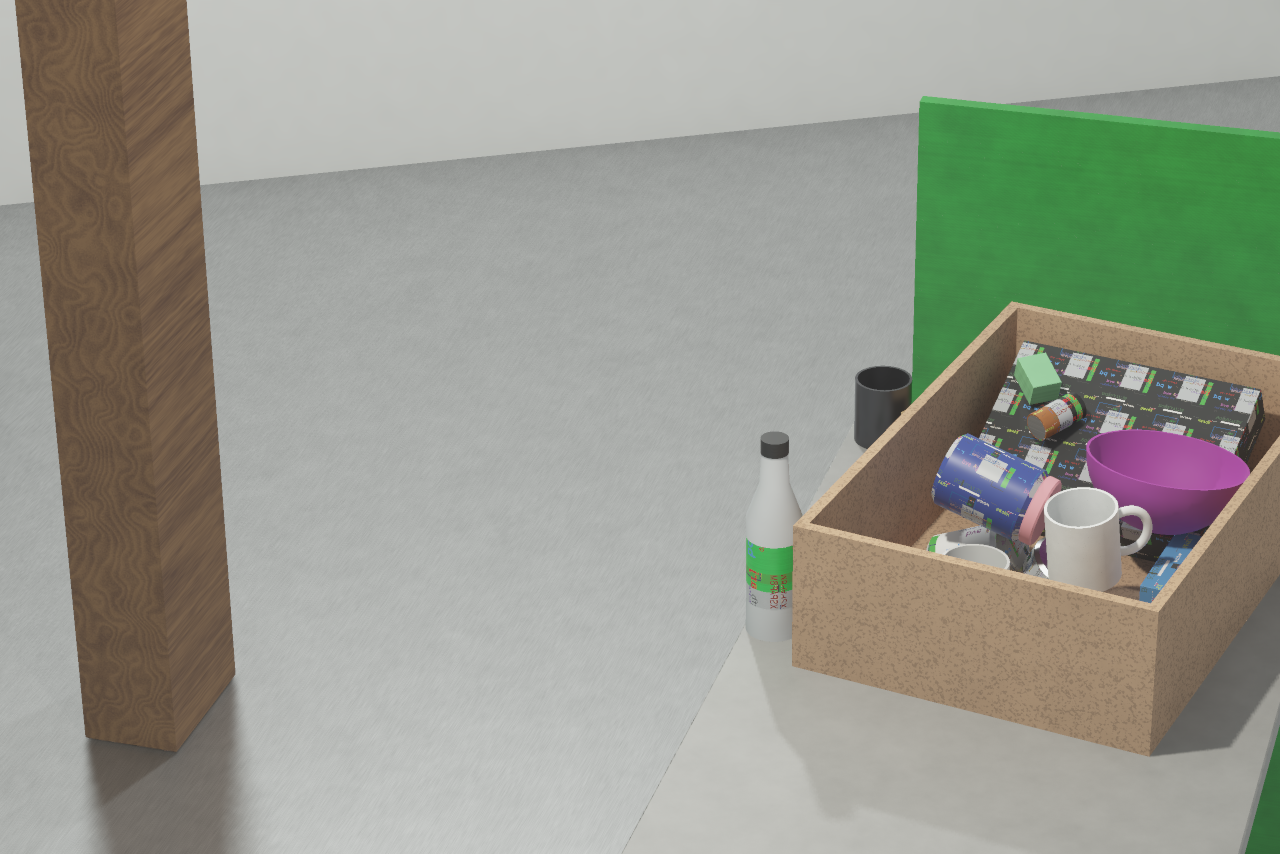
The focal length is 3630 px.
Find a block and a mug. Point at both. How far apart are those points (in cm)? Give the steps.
Block: pixel (1037, 378), depth: about 410.9 cm
Mug: pixel (1088, 537), depth: about 380.5 cm
Difference in the image plane: about 17.2 cm
Depth difference = 410.9 - 380.5 = 30.4 cm
Total distance = sqrt(difference in the image plane^2 + depth difference^2) = sqrt(17.2^2 + 30.4^2) = 34.9 cm
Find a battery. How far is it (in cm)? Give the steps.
Pixel: (1056, 416)
Edges: (1030, 430), (1083, 401)
Size in the image = sqrt((1083 - 1030)^2 + (430 - 401)^2) = 60 px
Actual size: about 7.0 cm
Depth = focal length * actual size / size in the image = 3630 * 7.0 / 60 = 423.5 cm
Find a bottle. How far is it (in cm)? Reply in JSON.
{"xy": [771, 544], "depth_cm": 383.9}
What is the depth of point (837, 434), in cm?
610.4
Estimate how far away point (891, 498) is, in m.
3.98
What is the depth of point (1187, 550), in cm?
391.7
